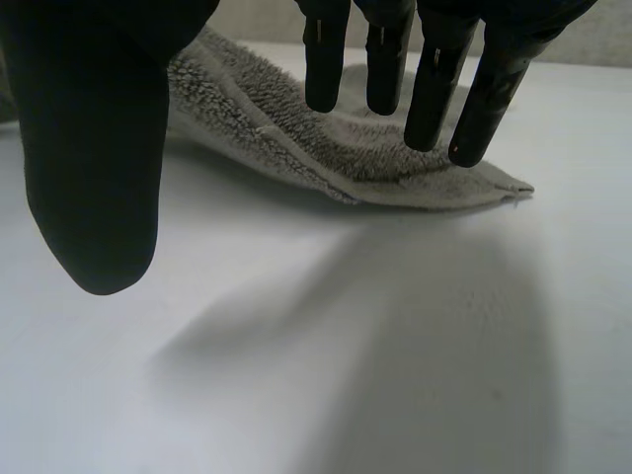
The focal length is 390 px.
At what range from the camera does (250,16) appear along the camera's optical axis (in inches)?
30.01

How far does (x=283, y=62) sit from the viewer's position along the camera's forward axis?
1.958 feet

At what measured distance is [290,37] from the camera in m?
0.74

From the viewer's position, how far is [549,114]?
1.086 ft

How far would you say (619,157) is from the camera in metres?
0.25

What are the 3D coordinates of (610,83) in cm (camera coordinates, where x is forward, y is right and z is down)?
(42.9, 33.2, -16.7)

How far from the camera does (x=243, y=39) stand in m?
0.80

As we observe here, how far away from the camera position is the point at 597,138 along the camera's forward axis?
0.28m

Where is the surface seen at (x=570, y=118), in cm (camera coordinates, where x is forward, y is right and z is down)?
(31.6, 21.1, -9.4)

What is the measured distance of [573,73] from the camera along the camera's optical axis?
18.96 inches

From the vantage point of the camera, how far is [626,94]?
0.39m
